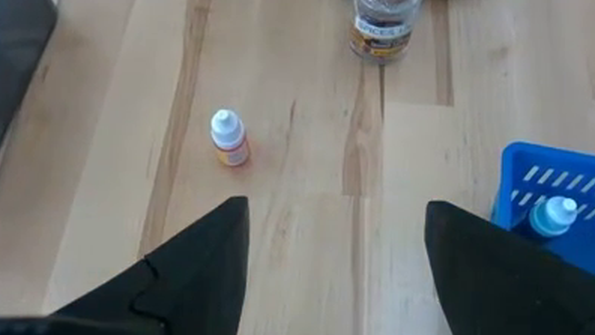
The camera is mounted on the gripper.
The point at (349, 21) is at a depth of 32.7 centimeters.
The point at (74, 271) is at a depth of 26.5 centimeters.
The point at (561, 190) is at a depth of 24.2 centimeters.
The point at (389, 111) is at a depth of 30.0 centimeters.
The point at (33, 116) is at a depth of 30.0 centimeters.
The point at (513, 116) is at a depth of 29.9 centimeters.
